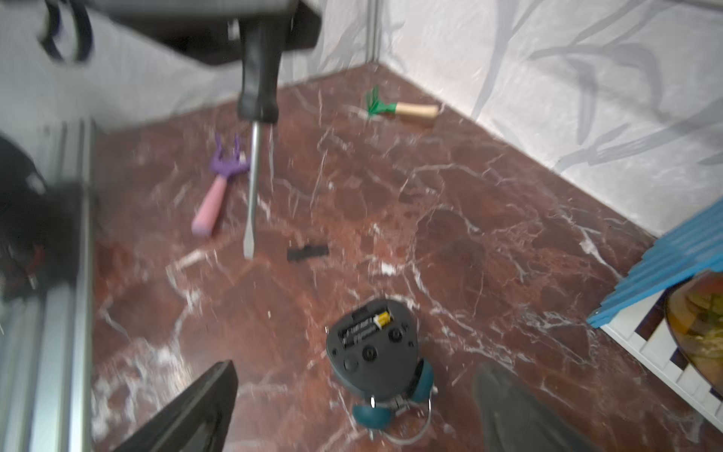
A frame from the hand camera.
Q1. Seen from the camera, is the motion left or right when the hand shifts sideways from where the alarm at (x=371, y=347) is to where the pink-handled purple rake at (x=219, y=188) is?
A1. Left.

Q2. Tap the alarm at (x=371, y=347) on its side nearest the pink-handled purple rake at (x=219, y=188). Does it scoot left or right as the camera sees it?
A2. Right.

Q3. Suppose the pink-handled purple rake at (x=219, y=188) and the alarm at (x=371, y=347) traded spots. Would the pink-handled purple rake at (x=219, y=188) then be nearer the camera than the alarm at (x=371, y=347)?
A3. Yes.

